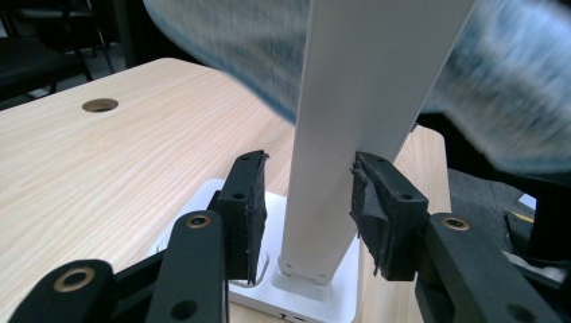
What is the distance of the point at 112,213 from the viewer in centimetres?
28.3

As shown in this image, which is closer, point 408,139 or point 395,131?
point 395,131

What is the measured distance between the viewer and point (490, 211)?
136.8cm

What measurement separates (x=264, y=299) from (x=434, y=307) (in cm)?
18.0

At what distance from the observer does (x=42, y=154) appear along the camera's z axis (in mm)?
339

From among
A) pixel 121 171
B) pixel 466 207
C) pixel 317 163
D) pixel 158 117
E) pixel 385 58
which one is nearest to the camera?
pixel 385 58

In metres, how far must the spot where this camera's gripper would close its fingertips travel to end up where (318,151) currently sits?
0.014

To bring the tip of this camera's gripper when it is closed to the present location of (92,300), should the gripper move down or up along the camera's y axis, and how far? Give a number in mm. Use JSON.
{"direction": "down", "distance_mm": 17}

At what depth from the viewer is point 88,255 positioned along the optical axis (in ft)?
0.802

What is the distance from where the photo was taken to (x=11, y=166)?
0.317m

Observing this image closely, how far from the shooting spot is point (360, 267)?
266 millimetres

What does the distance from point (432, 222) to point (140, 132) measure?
0.408 m

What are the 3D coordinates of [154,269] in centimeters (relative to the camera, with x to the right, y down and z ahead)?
(-3.2, 2.6, 7.0)

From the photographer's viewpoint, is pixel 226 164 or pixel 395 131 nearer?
pixel 395 131

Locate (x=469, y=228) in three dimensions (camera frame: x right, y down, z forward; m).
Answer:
(0.043, 0.015, 0.068)

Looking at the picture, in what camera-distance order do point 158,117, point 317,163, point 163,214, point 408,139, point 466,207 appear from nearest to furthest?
point 317,163
point 163,214
point 158,117
point 408,139
point 466,207

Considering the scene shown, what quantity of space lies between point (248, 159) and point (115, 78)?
0.536 m

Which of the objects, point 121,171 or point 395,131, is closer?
point 395,131

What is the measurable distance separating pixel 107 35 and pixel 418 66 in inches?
93.50

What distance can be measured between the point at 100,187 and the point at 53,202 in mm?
41

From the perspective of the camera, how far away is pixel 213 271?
0.185ft

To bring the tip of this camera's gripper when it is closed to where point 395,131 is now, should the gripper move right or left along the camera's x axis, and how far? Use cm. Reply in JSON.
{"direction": "right", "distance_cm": 2.7}

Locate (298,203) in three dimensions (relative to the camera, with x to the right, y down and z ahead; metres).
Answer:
(0.007, 0.023, 0.163)

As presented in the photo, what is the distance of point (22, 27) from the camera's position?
63.53 inches

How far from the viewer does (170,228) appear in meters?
0.276

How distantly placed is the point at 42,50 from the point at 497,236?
1.945 metres

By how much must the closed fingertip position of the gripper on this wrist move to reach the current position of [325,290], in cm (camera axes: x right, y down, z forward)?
(2.1, 9.3, 11.4)
